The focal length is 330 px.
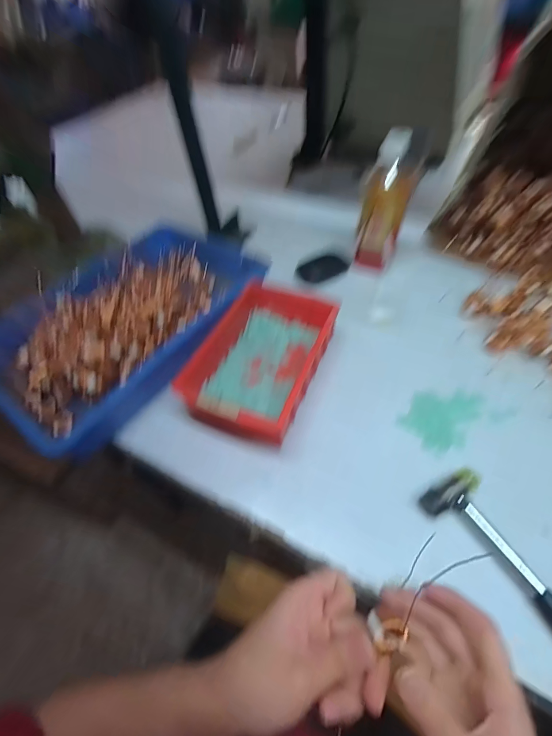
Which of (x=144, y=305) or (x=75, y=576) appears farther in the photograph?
(x=75, y=576)

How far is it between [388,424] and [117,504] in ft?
3.109

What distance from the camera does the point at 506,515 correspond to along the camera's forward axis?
31.3cm

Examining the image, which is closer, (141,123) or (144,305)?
(144,305)

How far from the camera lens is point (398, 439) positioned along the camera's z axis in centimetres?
37.4

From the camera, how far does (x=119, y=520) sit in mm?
1007

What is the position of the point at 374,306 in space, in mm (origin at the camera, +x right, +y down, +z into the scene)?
(146, -91, 485)

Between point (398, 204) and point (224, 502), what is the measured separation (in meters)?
0.457

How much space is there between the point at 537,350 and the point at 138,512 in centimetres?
109.5

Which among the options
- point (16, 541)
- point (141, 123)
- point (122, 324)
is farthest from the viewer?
point (16, 541)

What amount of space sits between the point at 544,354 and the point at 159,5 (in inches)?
38.51

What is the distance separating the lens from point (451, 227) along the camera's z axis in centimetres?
52.6

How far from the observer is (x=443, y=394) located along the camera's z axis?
39.7 centimetres

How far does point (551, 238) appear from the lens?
1.551 feet

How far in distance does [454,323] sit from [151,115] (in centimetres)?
71.6

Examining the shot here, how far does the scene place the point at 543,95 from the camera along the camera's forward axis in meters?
0.500

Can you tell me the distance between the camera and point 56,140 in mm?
499

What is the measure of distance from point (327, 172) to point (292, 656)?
966 mm

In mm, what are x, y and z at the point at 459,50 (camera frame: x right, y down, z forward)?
(324, -559, 575)

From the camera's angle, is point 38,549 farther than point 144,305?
Yes

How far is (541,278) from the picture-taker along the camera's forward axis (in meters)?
0.474

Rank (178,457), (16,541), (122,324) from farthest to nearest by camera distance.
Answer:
(16,541), (122,324), (178,457)

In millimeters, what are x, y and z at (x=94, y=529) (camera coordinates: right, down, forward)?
(-544, 483, 978)
